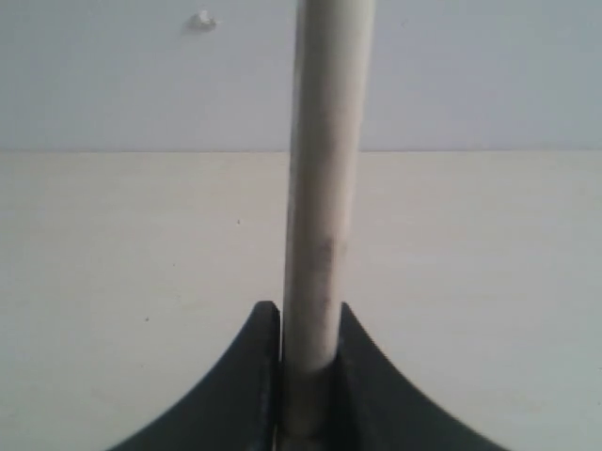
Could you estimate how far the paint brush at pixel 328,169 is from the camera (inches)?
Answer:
about 2.8 in
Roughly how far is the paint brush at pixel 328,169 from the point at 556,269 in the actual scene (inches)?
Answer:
about 12.1 in
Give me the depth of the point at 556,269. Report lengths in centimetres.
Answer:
about 32.2 cm
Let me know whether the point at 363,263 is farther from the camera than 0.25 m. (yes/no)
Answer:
yes
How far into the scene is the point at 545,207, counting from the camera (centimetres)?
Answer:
about 38.5 cm
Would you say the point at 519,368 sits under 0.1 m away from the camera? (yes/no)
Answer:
no
